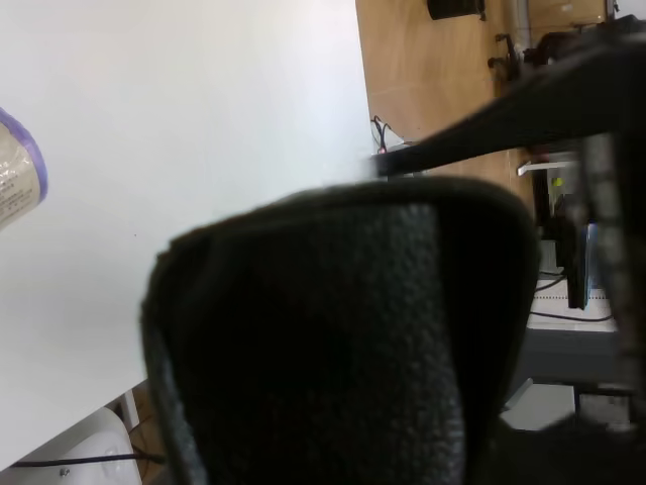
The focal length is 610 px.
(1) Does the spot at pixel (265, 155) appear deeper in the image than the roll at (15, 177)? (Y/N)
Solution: Y
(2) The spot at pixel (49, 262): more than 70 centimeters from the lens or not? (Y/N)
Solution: N
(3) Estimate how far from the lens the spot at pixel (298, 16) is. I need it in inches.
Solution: Estimated at 26.8 inches.
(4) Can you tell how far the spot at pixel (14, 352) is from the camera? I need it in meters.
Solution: Depth: 0.364 meters.
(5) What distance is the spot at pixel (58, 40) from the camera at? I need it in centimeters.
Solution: 39.7 centimeters from the camera.
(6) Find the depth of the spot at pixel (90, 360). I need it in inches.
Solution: About 16.3 inches from the camera.
